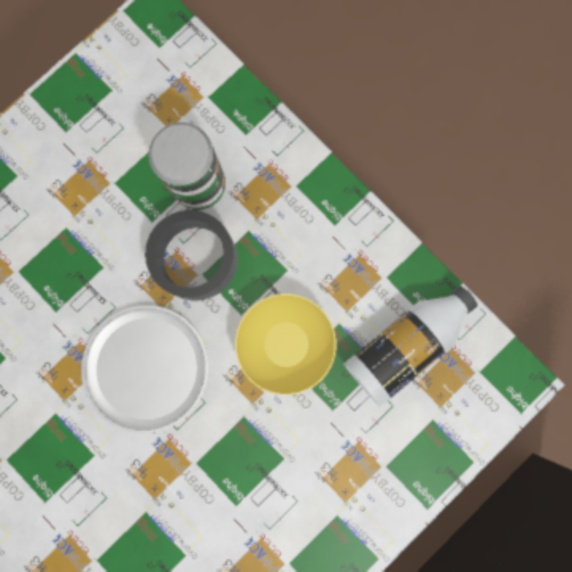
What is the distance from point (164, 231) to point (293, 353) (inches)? 8.0
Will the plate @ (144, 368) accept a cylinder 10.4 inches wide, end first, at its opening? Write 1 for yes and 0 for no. 0
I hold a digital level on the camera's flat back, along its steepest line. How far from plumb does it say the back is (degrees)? 84
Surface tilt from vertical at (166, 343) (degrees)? 90
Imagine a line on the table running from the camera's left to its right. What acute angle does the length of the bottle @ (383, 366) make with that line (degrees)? 39
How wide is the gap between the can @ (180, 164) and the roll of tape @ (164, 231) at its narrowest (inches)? 0.4
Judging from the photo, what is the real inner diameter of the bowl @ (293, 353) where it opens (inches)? 4.3
